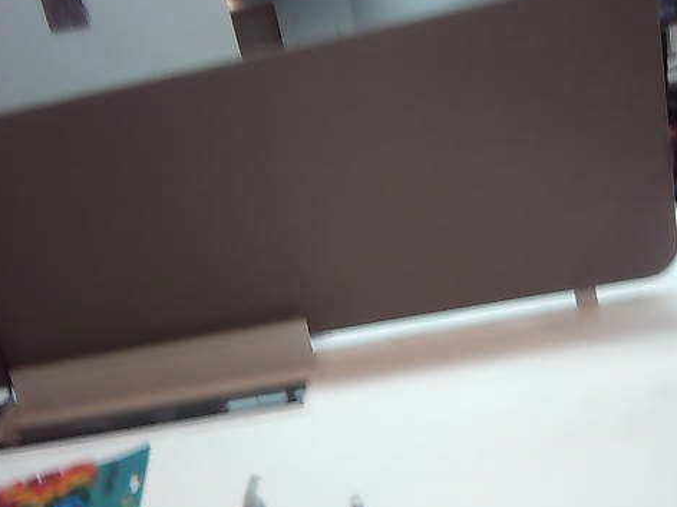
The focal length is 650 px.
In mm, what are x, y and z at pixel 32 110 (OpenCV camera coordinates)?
(-333, -155, 731)

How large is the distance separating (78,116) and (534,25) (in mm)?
491

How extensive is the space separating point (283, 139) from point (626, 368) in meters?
0.413

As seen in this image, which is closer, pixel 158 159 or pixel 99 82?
pixel 158 159

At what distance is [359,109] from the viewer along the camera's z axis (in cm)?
69.2

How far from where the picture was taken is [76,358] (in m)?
0.814

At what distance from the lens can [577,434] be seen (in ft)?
1.636

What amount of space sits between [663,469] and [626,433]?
4.9 cm

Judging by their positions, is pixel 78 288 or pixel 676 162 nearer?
pixel 78 288

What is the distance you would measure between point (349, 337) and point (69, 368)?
33.2 cm

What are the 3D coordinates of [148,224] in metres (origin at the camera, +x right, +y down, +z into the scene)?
(-0.216, -0.033, 0.754)

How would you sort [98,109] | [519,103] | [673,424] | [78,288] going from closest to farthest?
[673,424], [519,103], [98,109], [78,288]

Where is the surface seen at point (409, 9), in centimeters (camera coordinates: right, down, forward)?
(58.8, -202.0, 541.3)

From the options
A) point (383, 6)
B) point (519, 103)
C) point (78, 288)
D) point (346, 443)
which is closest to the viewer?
point (346, 443)

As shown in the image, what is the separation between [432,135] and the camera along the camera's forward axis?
2.269 ft

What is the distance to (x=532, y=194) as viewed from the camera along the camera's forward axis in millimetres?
698

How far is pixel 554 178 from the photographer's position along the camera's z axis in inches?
27.21

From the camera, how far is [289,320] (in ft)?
2.524

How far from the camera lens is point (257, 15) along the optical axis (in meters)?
5.675

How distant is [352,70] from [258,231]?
20.5 centimetres

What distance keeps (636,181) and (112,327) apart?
2.036ft

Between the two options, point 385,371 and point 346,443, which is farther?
point 385,371

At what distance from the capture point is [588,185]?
2.261 feet
